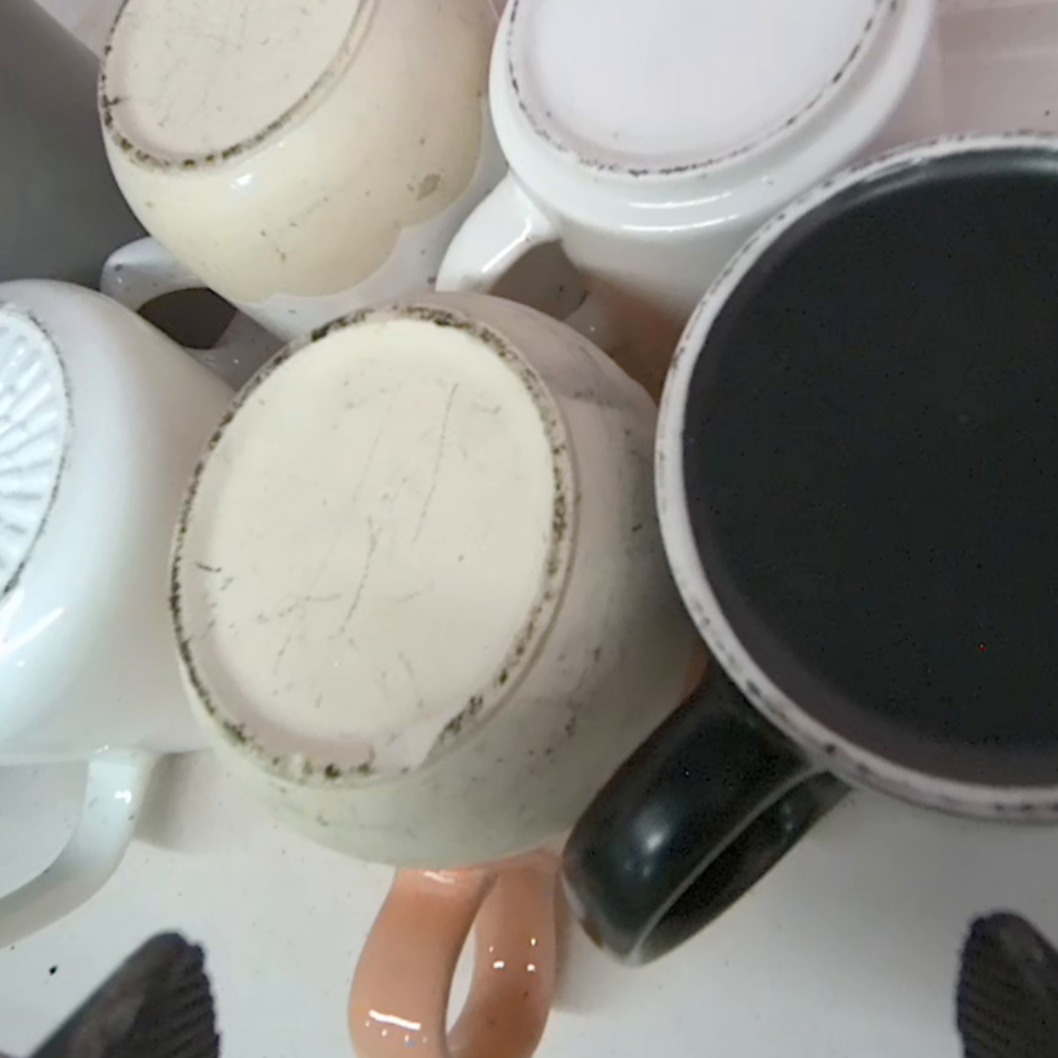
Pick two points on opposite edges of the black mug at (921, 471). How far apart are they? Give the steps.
Actual size ≈ 7.7 cm
Edges: (831, 180), (1031, 822)
Apparent size = √((1031 - 831)² + (822 - 180)²) = 672 px
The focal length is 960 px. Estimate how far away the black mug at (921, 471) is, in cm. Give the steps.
Depth = focal length × actual size / apparent size = 960 × 7.7 / 672 = 11.0 cm
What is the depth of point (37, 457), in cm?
18.0
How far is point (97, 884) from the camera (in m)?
0.23
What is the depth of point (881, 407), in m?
0.12
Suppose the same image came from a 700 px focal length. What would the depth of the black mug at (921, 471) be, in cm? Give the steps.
Depth = focal length × actual size / apparent size = 700 × 7.7 / 672 = 8.0 cm
